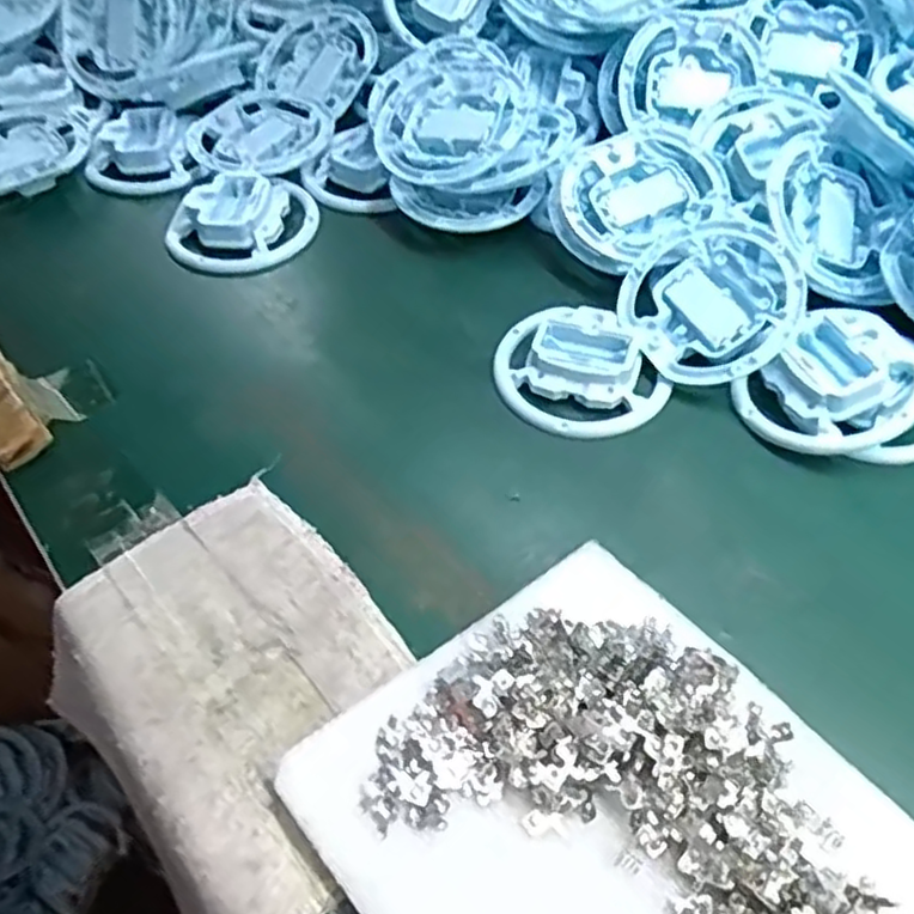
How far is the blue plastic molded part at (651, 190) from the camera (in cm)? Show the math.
Endpoints: (561, 242), (701, 149)
Real span ≈ 10.8 cm
Apparent span = √((701 - 561)² + (242 - 149)²) = 168 px
Focal length ≈ 820 px
Distance from the camera = focal length · real span / apparent span = 820 · 10.8 / 168 = 52.7 cm
